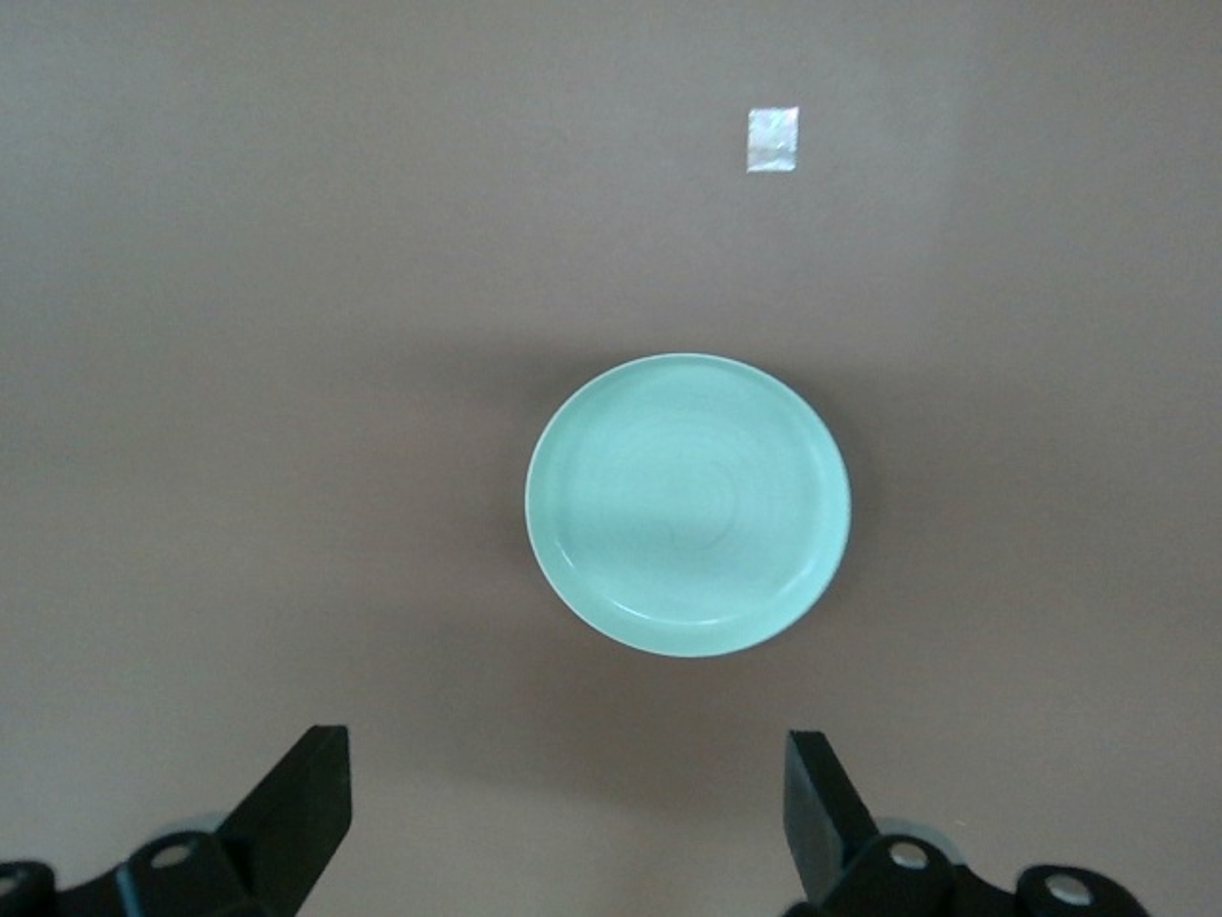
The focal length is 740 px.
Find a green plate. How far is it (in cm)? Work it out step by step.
Pixel: (690, 482)
Opposite edges: (526, 505), (848, 505)
Apparent span = 848 - 526 = 322 px
Physical span ≈ 18.5 cm
Depth = focal length * physical span / apparent span = 740 * 18.5 / 322 = 42.5 cm
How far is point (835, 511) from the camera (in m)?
0.418
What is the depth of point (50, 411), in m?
0.468
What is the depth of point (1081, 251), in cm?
37.5
